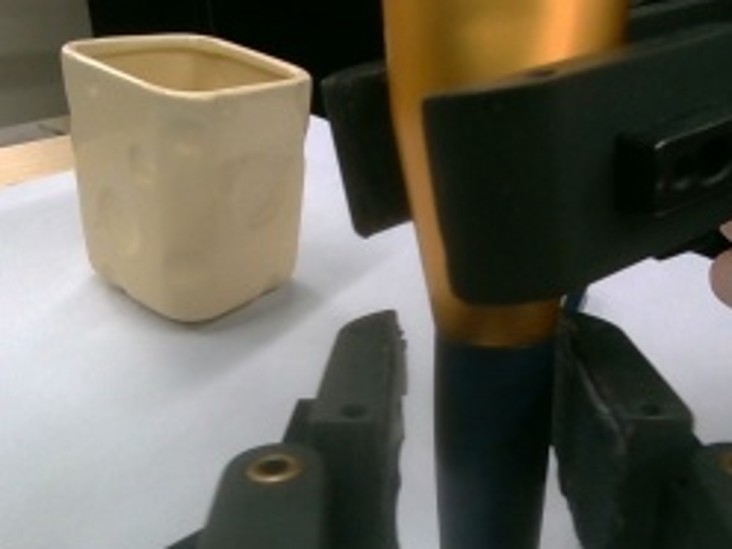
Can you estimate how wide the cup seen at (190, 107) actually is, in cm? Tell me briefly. Edge to edge, the cup seen at (190, 107) spans 9.6 cm.
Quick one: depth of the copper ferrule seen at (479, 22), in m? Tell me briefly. The camera is separated from the copper ferrule seen at (479, 22) by 0.073 m.
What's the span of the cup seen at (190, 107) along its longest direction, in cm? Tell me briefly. The estimated length of the cup seen at (190, 107) is 13.6 cm.
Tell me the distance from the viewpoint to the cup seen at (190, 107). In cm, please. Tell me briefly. The cup seen at (190, 107) sits 23.7 cm from the camera.
